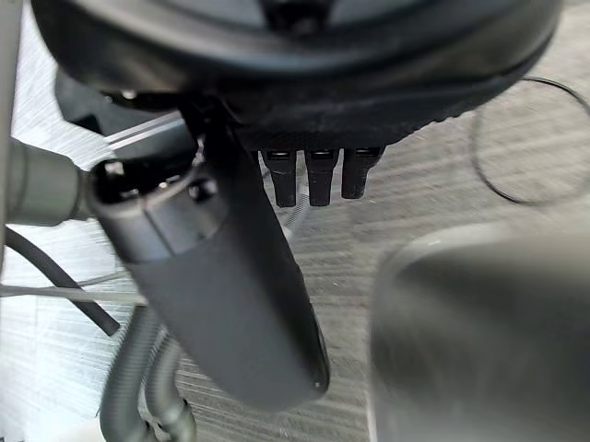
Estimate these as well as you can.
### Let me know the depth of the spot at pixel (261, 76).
4.5 cm

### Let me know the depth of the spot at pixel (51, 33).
4.2 cm

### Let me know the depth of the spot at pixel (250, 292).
5.8 cm

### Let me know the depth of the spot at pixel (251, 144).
8.1 cm

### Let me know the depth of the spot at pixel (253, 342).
6.4 cm

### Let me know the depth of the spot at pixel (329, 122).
6.3 cm

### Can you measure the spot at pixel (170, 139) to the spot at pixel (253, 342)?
4.6 cm

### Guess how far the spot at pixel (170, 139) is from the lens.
5.1 cm

